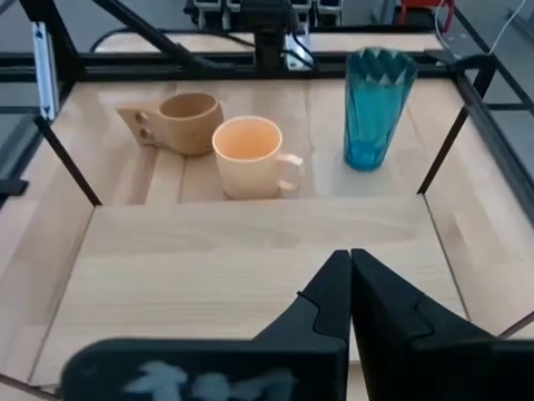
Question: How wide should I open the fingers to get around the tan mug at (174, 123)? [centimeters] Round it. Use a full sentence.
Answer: The physical width of the tan mug at (174, 123) comes out to 8 cm.

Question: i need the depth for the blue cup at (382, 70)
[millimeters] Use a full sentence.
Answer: The distance from the camera to the blue cup at (382, 70) is 479 mm.

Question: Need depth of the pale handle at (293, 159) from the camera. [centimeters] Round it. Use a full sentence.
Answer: Along the camera's viewing axis, the pale handle at (293, 159) is 44 cm out.

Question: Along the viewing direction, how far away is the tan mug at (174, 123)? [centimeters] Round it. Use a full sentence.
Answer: The tan mug at (174, 123) is at a depth of 50 cm.

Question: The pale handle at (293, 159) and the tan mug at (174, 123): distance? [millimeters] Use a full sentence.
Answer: The pale handle at (293, 159) and the tan mug at (174, 123) are 185 mm apart.

